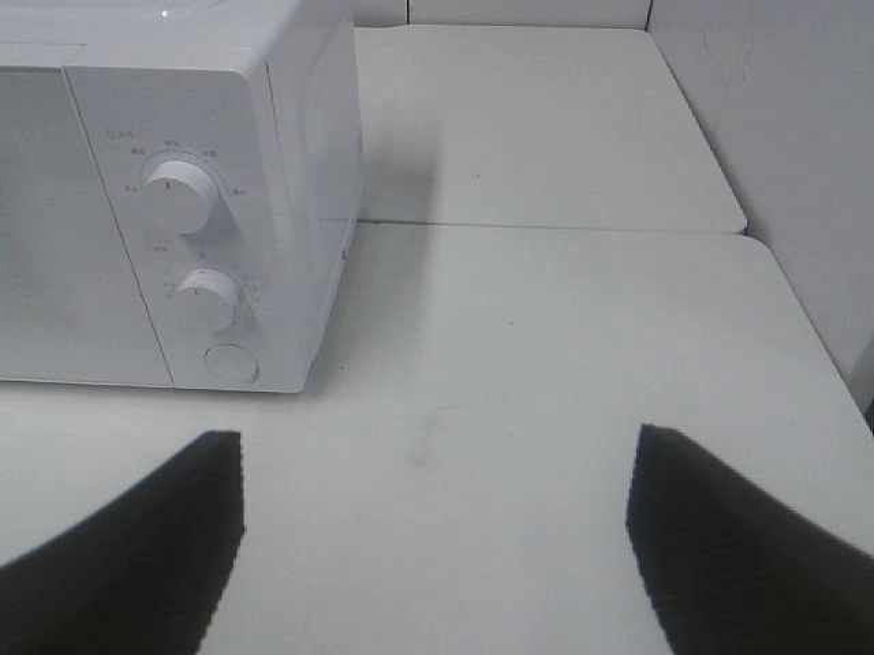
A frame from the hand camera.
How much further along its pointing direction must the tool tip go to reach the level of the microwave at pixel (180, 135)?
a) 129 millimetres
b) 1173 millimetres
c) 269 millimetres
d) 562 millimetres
c)
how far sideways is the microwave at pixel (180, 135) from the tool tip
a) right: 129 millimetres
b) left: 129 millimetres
b)
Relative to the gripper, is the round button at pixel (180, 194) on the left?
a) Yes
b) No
a)
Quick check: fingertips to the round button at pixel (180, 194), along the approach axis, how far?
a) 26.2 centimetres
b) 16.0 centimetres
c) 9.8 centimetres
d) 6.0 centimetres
a)
